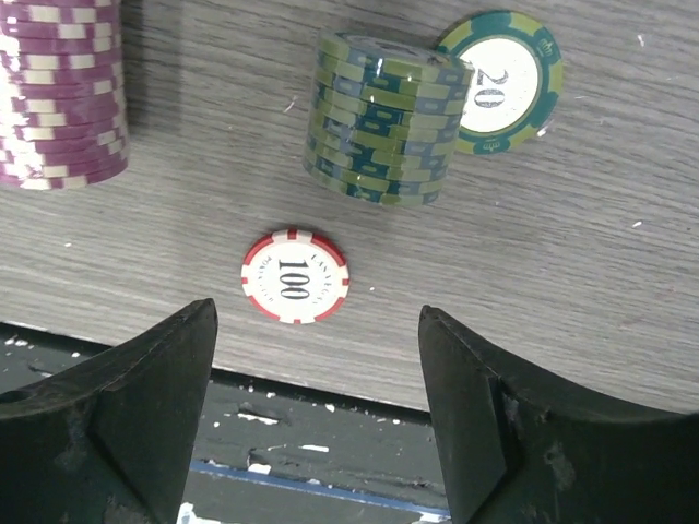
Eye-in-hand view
Taking depth into account, what's the distance between point column 597, row 154 and point column 241, row 405?
[A] 6.9 inches [B] 14.9 inches
Answer: [A]
How much further from the camera does point column 241, row 405 appear to be than point column 199, row 146?
[A] 3.9 inches [B] 2.5 inches
Answer: [B]
How far back from the lens is point column 184, row 266?
[A] 1.9 inches [B] 6.9 inches [C] 3.6 inches [D] 1.0 inches
Answer: [B]
Give the depth of point column 447, row 34 relative to the camera.
[A] 5.3 inches [B] 8.8 inches
Answer: [A]
camera to point column 343, row 274 distance pls
[A] 0.7 inches [B] 3.2 inches [C] 6.8 inches [D] 1.5 inches
Answer: [C]
What depth does the camera see point column 294, row 300 at?
[A] 7.1 inches [B] 4.2 inches
Answer: [A]
